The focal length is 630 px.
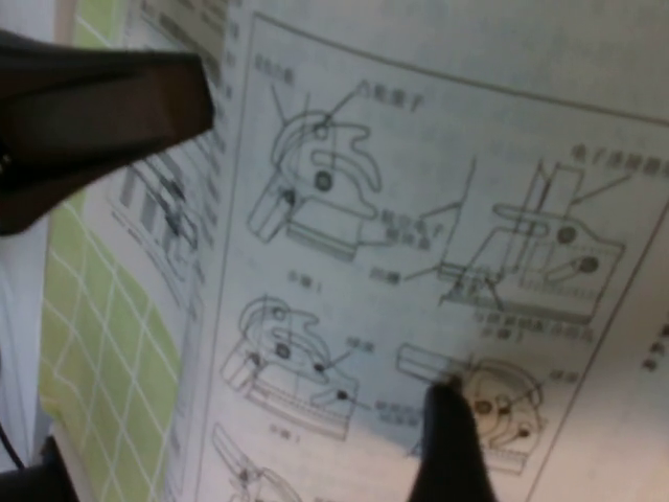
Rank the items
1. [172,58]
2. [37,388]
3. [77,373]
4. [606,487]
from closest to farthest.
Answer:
[606,487]
[172,58]
[77,373]
[37,388]

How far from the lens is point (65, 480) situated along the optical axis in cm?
46.9

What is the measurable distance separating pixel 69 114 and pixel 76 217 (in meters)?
0.248

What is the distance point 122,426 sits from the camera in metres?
0.399

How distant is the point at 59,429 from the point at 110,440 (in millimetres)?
99

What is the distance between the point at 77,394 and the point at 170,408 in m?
0.156

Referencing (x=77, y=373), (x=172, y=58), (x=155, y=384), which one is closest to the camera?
(x=172, y=58)

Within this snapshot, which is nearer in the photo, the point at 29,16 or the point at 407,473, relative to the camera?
the point at 407,473

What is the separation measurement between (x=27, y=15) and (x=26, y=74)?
1.197 feet

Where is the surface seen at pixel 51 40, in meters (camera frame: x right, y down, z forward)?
(-0.200, -0.160, 0.456)

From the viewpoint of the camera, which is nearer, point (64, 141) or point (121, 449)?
point (64, 141)

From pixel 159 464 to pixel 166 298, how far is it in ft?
0.418

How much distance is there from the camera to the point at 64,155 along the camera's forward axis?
205 mm

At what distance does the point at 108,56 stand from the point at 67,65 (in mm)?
12

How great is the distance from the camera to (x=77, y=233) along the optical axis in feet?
1.417

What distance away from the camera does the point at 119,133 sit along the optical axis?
0.204m

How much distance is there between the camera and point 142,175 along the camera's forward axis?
29.3cm

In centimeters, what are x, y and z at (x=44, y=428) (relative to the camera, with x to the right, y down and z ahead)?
(-26.6, 15.1, 59.0)

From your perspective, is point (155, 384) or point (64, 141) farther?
point (155, 384)

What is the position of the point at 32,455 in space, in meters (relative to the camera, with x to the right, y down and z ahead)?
(-0.286, 0.182, 0.611)

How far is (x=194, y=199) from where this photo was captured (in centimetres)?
25.3

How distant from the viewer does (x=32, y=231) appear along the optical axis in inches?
21.56

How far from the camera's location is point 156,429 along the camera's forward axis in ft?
1.173
